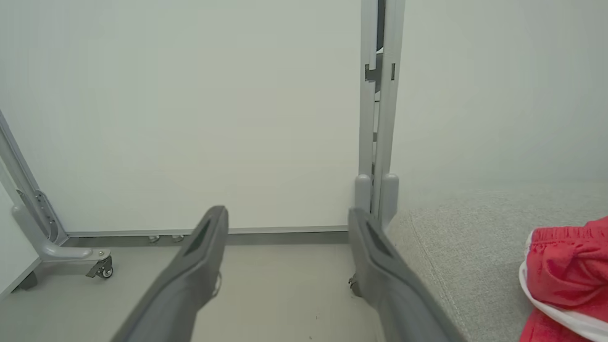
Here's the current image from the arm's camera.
### which one closer to camera, the spot at <373, 52> or the spot at <584, 218>?
spot at <584, 218>

### What depth would a depth sensor at the camera report for the spot at <210, 129>? (in mm) Digits only.
762

### Give me the range from the camera to the spot at <493, 115>. (in mm) Digits only.
729

### i need the depth for the spot at <485, 242>
(in mm) Digits only.
365

### please estimate depth for the spot at <286, 79>
(in mm) Digits only.
710

### How much distance separates the camera from the spot at <31, 78>? (in mm) Digits only.
712

